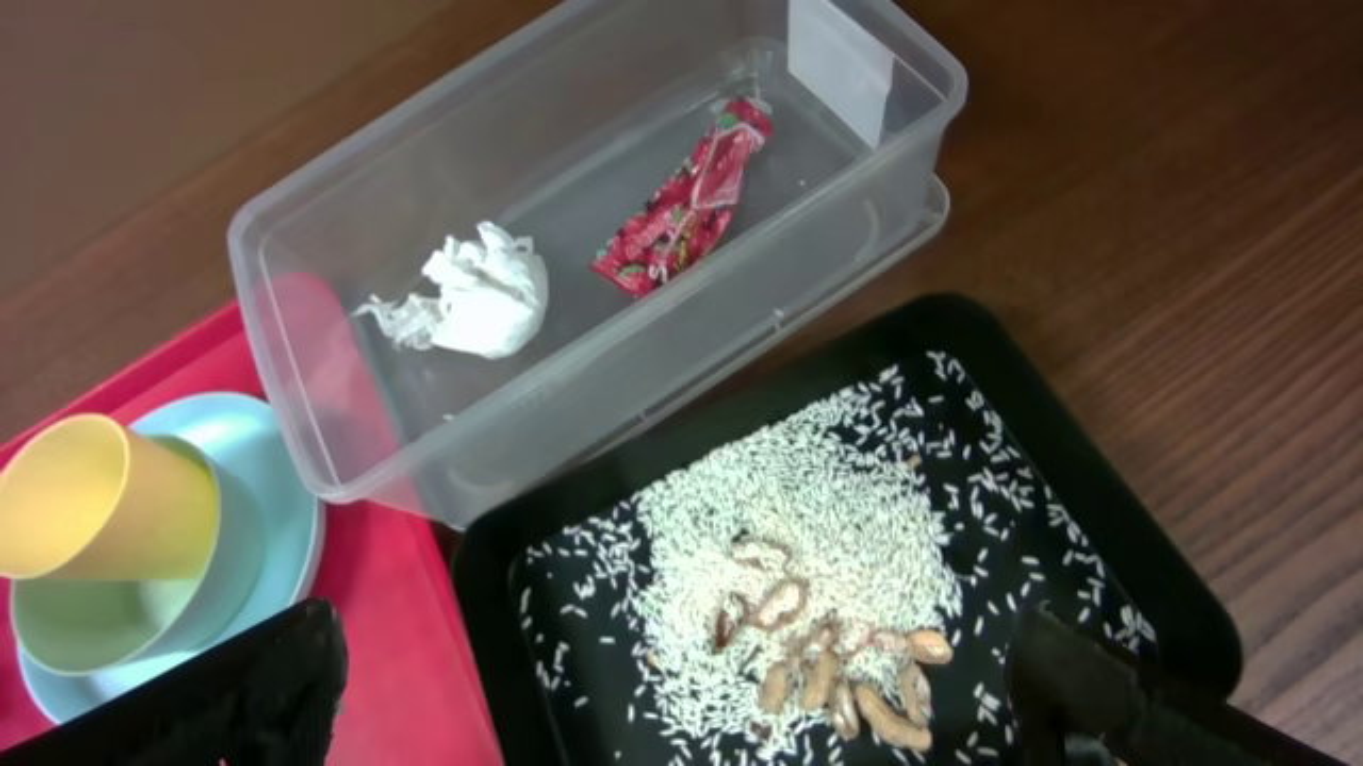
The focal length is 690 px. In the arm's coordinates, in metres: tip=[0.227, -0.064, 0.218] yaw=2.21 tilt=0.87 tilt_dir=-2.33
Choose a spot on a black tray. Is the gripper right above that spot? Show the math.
Black tray: pixel (1153, 575)
Where the gripper would land: (779, 673)
Offset right in the image ~ 0.147 m
Offset up in the image ~ 0.035 m
Image right, in the arm's axes = (cos(yaw), sin(yaw)) = (cos(2.21), sin(2.21)) = (-0.597, 0.803)
Image up, in the arm's axes = (-sin(yaw), cos(yaw)) = (-0.803, -0.597)
Move = offset right * image right + offset up * image up = 0.147 * (-0.597, 0.803) + 0.035 * (-0.803, -0.597) = (-0.116, 0.097) m
Target = tip + move = (0.227, -0.064) + (-0.116, 0.097) = (0.111, 0.033) m
Length of the move = sqrt((-0.116)**2 + 0.097**2) = 0.151 m
Lined up (within 0.02 m)? 0.151 >= 0.02, so no
